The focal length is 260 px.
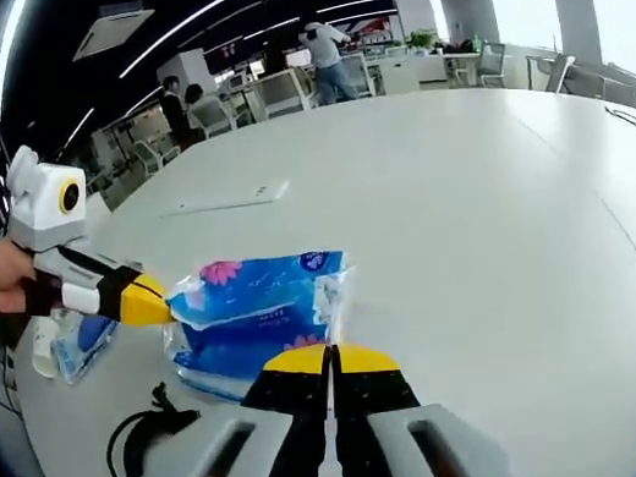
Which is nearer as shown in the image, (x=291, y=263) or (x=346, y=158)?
(x=291, y=263)

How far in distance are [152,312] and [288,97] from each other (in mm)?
2579

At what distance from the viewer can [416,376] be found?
0.450 feet

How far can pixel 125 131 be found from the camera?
4078 millimetres

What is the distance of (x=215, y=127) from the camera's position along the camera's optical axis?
2697 millimetres

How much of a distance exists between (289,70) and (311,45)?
0.36 meters

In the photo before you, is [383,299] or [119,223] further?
[119,223]

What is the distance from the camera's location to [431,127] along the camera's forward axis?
0.43 meters

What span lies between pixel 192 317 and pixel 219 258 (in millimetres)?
134

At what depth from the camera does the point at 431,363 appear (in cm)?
14.0

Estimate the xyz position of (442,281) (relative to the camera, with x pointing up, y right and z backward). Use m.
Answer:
(-0.035, 0.097, -0.184)

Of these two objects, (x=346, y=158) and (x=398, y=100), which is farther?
(x=398, y=100)

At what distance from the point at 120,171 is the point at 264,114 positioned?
398.4 cm

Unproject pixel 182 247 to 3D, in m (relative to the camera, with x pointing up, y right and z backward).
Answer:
(-0.015, -0.198, -0.342)

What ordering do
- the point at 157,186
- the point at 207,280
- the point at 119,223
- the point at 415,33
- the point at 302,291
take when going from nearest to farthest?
the point at 302,291, the point at 207,280, the point at 119,223, the point at 157,186, the point at 415,33

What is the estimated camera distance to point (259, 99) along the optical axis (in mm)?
2318

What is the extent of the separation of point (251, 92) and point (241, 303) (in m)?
3.94

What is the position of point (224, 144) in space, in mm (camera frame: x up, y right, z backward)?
(314, -319, -795)

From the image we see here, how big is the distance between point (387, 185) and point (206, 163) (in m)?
0.57

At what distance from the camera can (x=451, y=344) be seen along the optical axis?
14.4 centimetres

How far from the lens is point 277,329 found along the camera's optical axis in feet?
0.47

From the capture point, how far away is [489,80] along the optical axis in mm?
1687

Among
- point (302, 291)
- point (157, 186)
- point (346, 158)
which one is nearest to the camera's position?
point (302, 291)
